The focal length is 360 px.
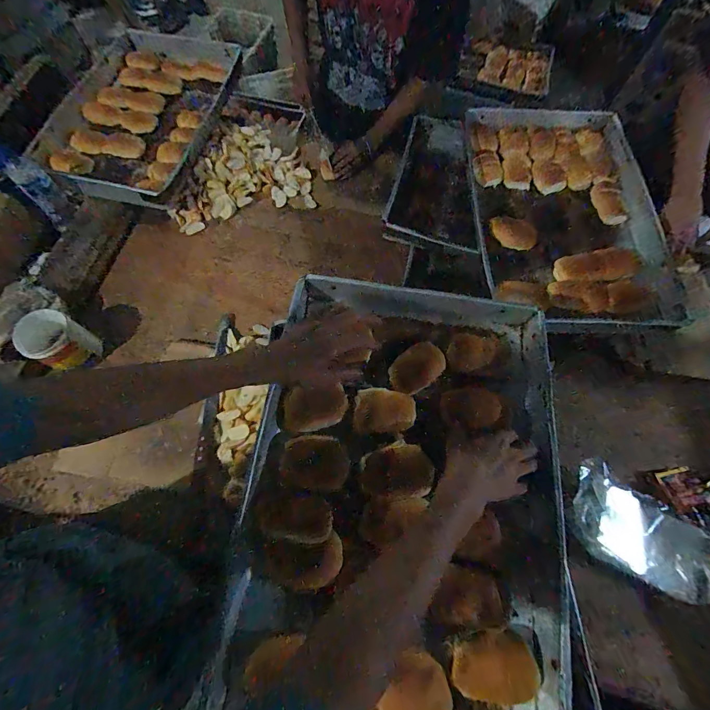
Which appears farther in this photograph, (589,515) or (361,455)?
(589,515)

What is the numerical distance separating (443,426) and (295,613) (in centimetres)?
31.1

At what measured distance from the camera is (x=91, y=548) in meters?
0.668

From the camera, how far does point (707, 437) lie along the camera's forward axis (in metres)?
0.760

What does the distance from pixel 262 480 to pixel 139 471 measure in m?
0.402

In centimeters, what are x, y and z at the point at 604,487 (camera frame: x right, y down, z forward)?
(45.1, 24.0, 65.6)

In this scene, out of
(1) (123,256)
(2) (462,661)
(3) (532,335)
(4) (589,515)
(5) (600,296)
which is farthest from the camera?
(1) (123,256)

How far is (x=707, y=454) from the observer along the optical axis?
2.441ft

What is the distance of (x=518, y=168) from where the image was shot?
86.8cm

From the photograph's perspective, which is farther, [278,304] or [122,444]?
[278,304]

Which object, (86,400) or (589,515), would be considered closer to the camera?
(589,515)

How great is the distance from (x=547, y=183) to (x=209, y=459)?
0.988 meters

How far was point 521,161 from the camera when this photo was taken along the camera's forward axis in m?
0.874

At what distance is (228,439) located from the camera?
749 mm

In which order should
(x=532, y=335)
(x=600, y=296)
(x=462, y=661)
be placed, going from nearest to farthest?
(x=462, y=661) → (x=532, y=335) → (x=600, y=296)

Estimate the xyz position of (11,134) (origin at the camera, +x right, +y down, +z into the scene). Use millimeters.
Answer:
(-889, -571, 934)

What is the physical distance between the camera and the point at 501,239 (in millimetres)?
793

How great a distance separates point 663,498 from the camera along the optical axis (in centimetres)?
69.2

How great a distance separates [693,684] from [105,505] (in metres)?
1.085

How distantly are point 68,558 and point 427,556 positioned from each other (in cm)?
64.9

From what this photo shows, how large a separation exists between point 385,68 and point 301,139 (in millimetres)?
274

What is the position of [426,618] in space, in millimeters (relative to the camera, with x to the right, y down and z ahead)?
(90, 332, 455)

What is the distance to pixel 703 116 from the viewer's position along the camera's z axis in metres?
0.854
